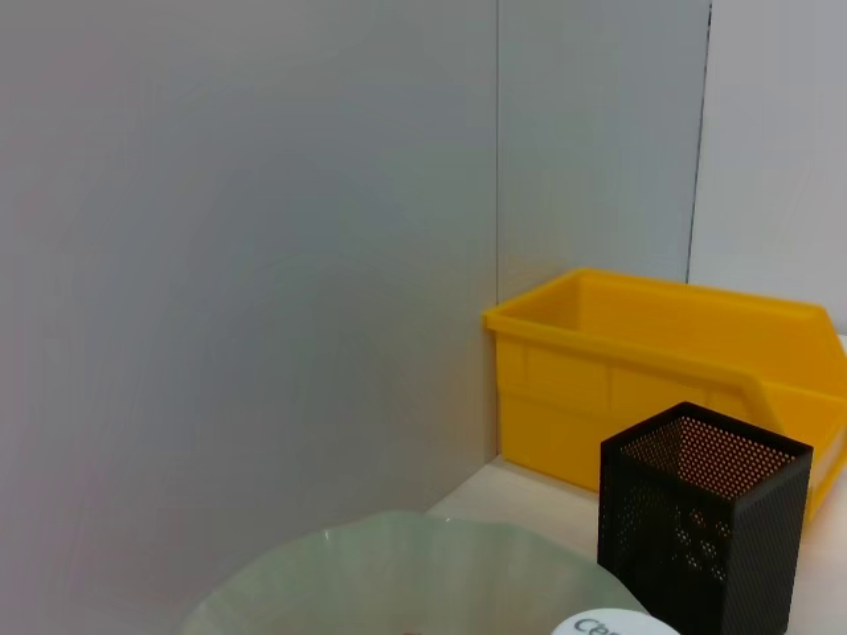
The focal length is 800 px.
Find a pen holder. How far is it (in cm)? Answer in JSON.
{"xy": [703, 529], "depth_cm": 36.1}
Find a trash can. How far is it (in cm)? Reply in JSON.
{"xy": [661, 356], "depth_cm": 48.0}
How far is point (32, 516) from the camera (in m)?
0.313
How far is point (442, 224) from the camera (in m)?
0.501
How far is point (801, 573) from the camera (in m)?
0.472
